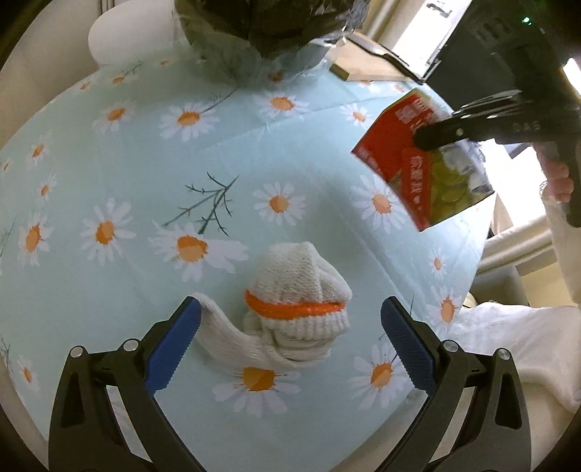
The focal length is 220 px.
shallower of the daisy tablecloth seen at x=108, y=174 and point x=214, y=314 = point x=214, y=314
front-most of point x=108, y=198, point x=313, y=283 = point x=313, y=283
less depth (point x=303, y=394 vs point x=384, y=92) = point x=303, y=394
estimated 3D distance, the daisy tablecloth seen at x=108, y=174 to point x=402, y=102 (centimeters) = 25.1
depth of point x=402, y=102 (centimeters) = 13.3
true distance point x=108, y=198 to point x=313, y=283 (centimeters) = 17.3
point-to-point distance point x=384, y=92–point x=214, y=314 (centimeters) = 42.0
